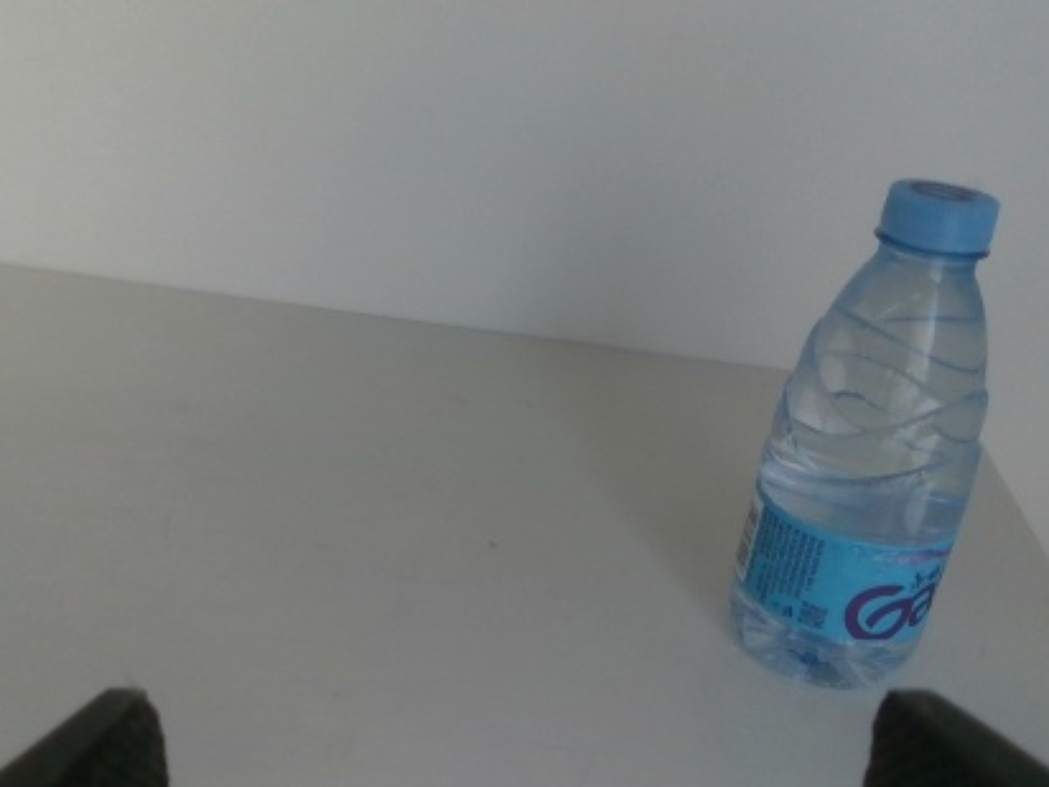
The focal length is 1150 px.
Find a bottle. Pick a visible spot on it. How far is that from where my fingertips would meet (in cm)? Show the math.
Where the fingertips would meet: at (515, 774), depth ≈ 11.9 cm
Bottle: at (872, 457), depth ≈ 34.6 cm
Ahead = object depth - fingertip depth = 34.6 - 11.9 = 22.7 cm
Right of the fingertips ≈ 12.1 cm
Down from the fingertips ≈ -3.4 cm
Distance = √(ahead² + right² + down²) = √(22.7² + 12.1² + (-3.4)²) = 25.9 cm
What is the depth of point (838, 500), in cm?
35.4
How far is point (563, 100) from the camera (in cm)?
57.9
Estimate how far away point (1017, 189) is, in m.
0.570
